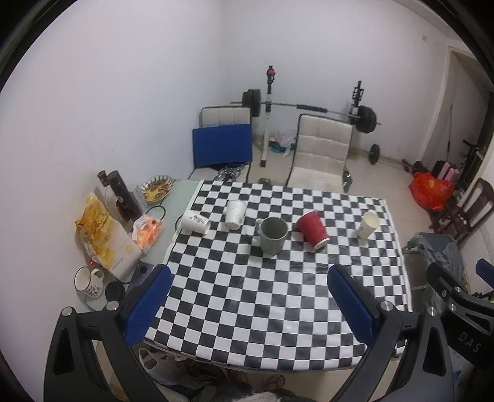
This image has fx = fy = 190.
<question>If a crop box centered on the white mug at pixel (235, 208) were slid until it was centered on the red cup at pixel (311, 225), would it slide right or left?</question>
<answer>right</answer>
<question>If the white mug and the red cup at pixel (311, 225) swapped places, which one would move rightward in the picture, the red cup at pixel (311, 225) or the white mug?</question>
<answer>the white mug</answer>
